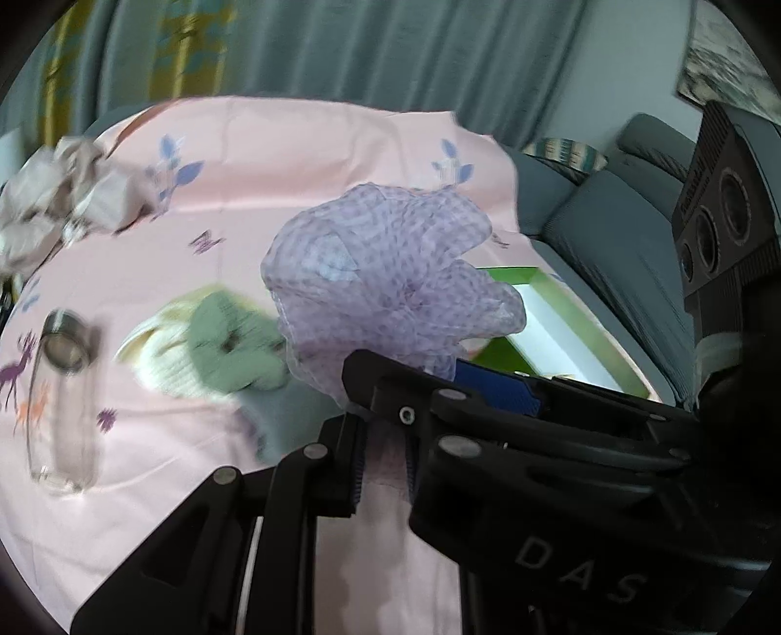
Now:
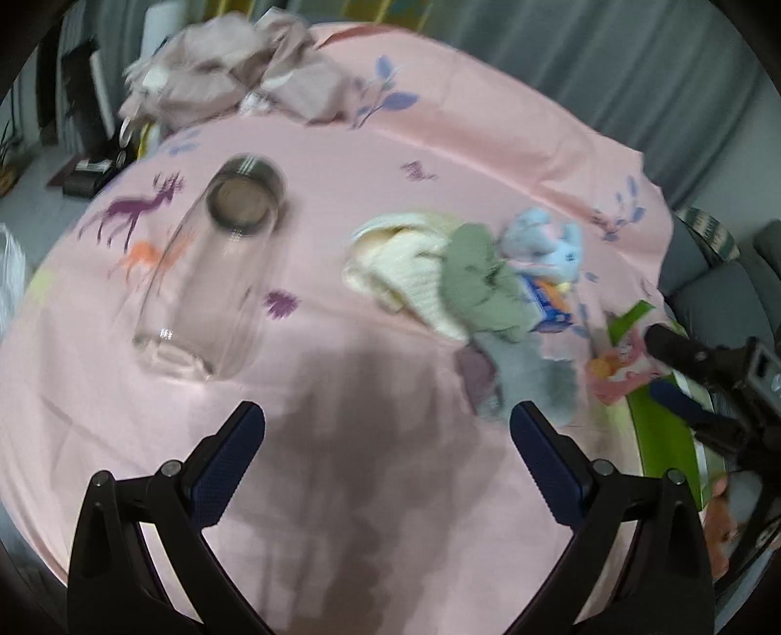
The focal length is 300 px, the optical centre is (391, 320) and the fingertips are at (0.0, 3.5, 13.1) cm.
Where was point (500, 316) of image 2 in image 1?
[239, 375]
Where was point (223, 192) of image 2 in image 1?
[51, 347]
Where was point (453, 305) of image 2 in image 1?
[205, 379]
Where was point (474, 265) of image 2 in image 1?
[203, 341]
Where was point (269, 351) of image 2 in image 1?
[109, 459]
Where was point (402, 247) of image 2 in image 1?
[147, 351]
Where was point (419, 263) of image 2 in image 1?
[168, 355]
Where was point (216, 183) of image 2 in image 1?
[44, 342]
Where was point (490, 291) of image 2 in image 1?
[226, 357]
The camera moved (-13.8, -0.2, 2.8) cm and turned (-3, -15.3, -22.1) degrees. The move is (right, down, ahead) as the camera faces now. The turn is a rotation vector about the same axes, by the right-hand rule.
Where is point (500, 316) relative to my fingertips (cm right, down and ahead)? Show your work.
Match in image 1: (239, 375)
Lens distortion: too large to triangulate
Estimated depth ~ 19.9 cm
Right of the camera ~ 7.6 cm
Down from the camera ~ -0.3 cm
From the fingertips = (right, down, depth) - fingertips = (7.6, -0.3, 19.9) - (0.0, 3.5, 13.1) = (7.6, -3.8, 6.8) cm
Would the fingertips close on that exact spot? no
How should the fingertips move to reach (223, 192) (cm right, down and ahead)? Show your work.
Match in image 1: (51, 347)
Lens distortion: too large to triangulate
Estimated depth ~ 19.3 cm
Right of the camera ~ -13.2 cm
Down from the camera ~ -10.0 cm
From the fingertips = (right, down, depth) - fingertips = (-13.2, -10.0, 19.3) - (0.0, 3.5, 13.1) = (-13.2, -13.5, 6.2) cm
Would the fingertips close on that exact spot? no
